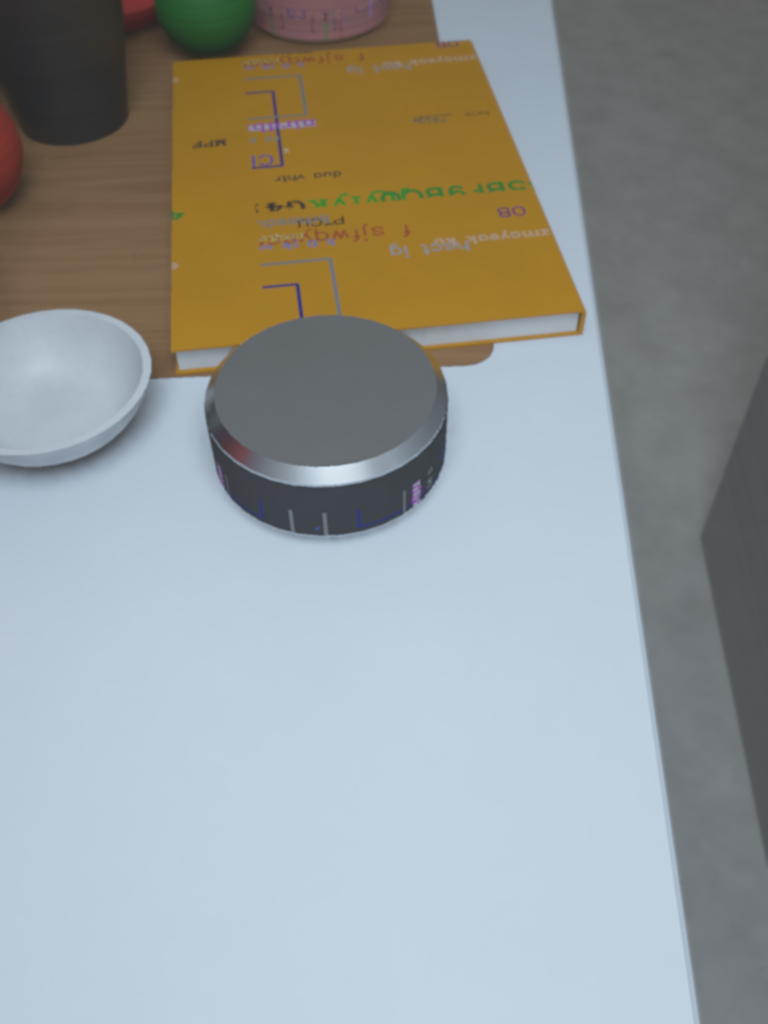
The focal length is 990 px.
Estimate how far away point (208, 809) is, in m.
0.28
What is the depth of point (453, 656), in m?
0.31
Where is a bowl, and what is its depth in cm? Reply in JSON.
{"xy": [67, 384], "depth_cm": 38.8}
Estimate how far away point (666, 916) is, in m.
0.26
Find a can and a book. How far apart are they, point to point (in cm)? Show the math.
Can: pixel (327, 425), depth ~ 32.8 cm
Book: pixel (355, 202), depth ~ 45.2 cm
Offset across the image ~ 11.3 cm
Depth offset = 45.2 - 32.8 = 12.4 cm
Straight-line distance = sqrt(offset across the image**2 + depth offset**2) = sqrt(11.3**2 + 12.4**2) = 16.8 cm
